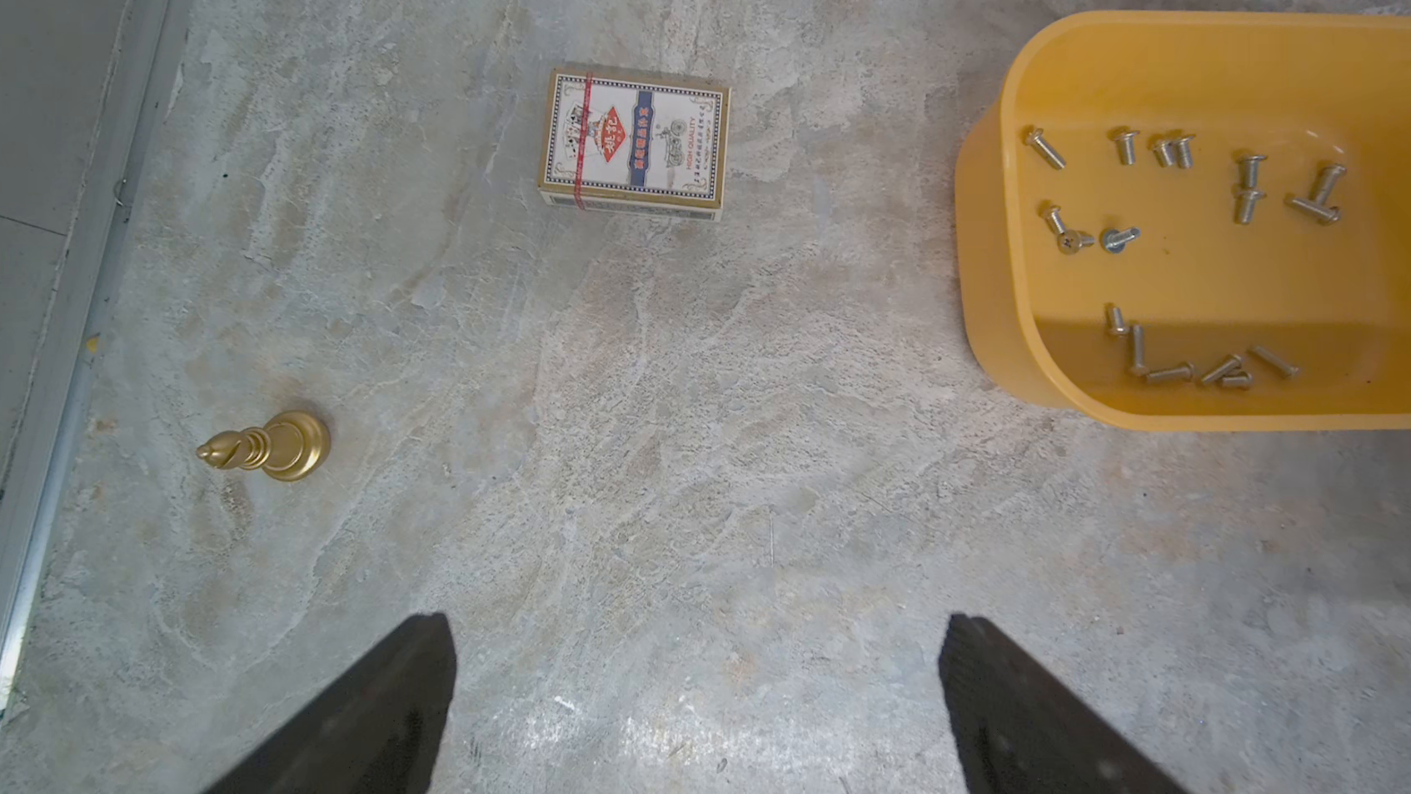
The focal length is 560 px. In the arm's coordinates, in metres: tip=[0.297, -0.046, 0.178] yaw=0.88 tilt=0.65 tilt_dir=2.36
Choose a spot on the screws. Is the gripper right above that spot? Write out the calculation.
Screws: pixel (1248, 173)
Where the gripper would land: (677, 501)
Error right in the picture ≈ 0.293 m
Error up in the picture ≈ 0.150 m
Picture right, in the arm's axes = (cos(yaw), sin(yaw)) = (cos(0.88), sin(0.88)) = (0.637, 0.771)
Picture up, in the arm's axes = (-sin(yaw), cos(yaw)) = (-0.771, 0.637)
Move = error right × picture right + error up × picture up = 0.293 × (0.637, 0.771) + 0.150 × (-0.771, 0.637) = (0.071, 0.321) m
Goal = tip + move = (0.297, -0.046) + (0.071, 0.321) = (0.368, 0.275) m
Length of the move = √(0.071² + 0.321²) = 0.329 m
Lined up (within 0.02 m)? 0.329 ≥ 0.02, so no
